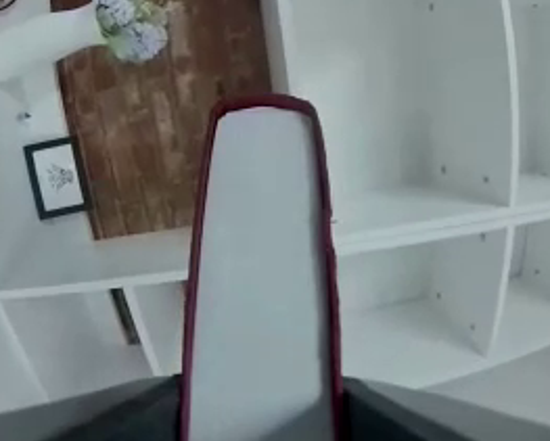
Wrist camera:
Operator: For my depth test, please say which of point (x=484, y=276) and point (x=377, y=70) is the farther object. Use a full sentence.
Robot: Between point (x=484, y=276) and point (x=377, y=70), the one lying at greater depth is point (x=377, y=70).
Operator: Which is farther away in this picture, point (x=153, y=143) or point (x=362, y=423)? Use a full sentence.
Robot: In this photo, of point (x=153, y=143) and point (x=362, y=423), the more distant one is point (x=153, y=143).
Operator: Is the separation between point (x=105, y=226) and the camera under 30 cm? (Y/N)
Robot: N.
Operator: How far back from the lens is point (x=132, y=333)? Round it. Use a full sentence.
Robot: Looking through the camera, point (x=132, y=333) is about 72 cm away.
Operator: Measure the straight-line distance from point (x=377, y=70) to point (x=484, y=276). Round it. Use a full sentence.
Robot: The 3D distance between point (x=377, y=70) and point (x=484, y=276) comes to 44 cm.
Operator: is point (x=419, y=157) further away than 100 cm from cam
(Y/N)
Robot: N.
